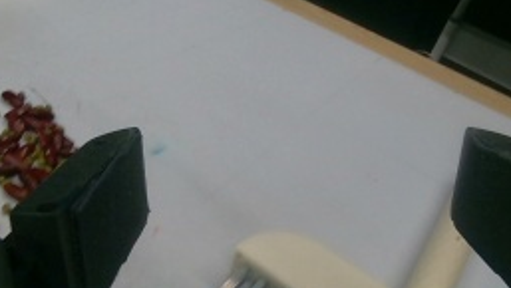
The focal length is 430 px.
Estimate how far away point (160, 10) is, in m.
0.408
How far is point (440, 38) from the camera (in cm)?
166.1
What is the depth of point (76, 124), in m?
0.261
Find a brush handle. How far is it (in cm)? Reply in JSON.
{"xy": [438, 273], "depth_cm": 23.7}
